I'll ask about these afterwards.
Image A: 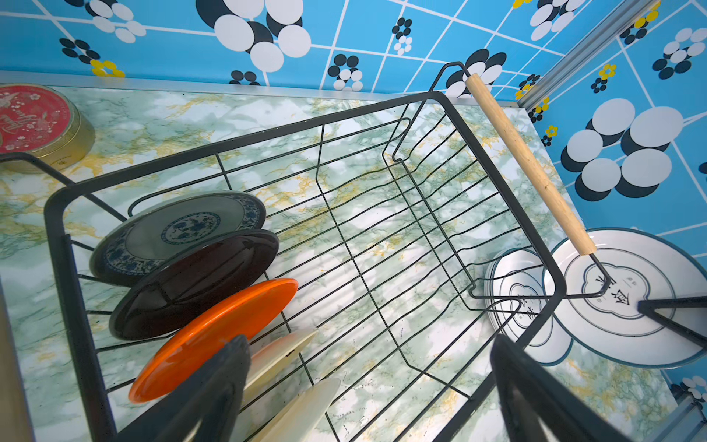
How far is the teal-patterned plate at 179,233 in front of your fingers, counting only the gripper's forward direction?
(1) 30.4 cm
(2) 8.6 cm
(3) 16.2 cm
(3) 16.2 cm
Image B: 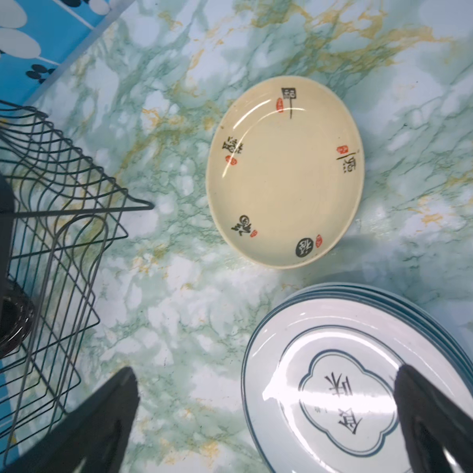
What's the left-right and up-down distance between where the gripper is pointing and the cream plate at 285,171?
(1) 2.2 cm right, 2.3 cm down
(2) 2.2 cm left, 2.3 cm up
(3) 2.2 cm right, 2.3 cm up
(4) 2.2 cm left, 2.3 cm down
(3) 2.2 cm right, 2.3 cm up
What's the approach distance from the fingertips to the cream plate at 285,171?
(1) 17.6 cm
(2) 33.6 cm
(1) 17.6 cm
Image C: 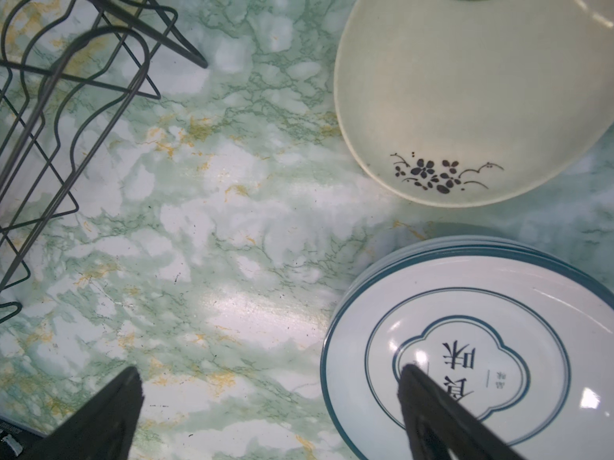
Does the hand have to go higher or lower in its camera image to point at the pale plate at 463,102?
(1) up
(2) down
(1) up
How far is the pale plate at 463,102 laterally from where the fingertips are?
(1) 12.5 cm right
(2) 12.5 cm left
(1) 12.5 cm right
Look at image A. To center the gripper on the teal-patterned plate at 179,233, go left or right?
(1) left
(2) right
(1) left
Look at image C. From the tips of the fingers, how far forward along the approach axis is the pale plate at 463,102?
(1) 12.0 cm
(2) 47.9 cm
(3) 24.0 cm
(1) 12.0 cm
